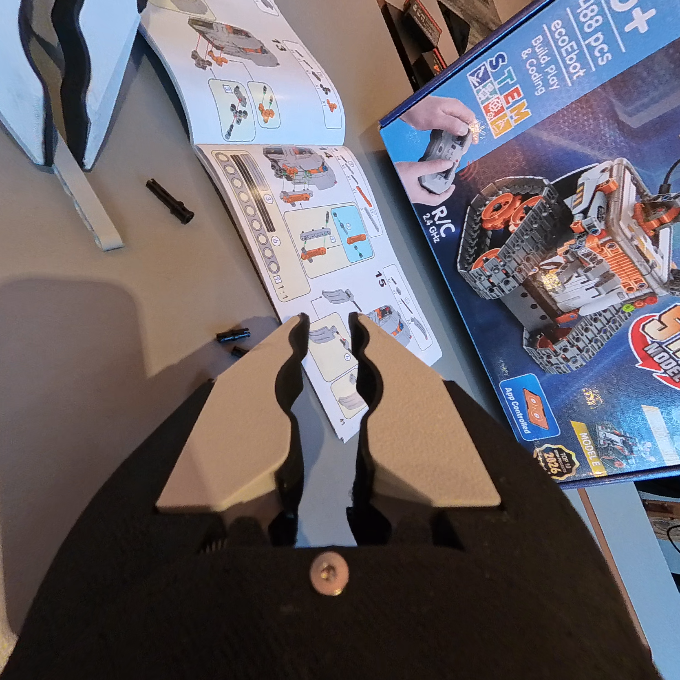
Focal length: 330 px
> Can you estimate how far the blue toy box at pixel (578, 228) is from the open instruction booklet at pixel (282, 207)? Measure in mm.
195 millimetres
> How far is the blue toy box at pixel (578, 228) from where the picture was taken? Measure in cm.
22.2 centimetres
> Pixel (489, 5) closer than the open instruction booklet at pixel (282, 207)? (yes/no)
no
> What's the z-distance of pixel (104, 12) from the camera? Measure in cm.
12.2 centimetres
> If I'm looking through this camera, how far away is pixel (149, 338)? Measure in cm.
14.3 centimetres
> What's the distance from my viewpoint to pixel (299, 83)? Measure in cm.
22.2 centimetres
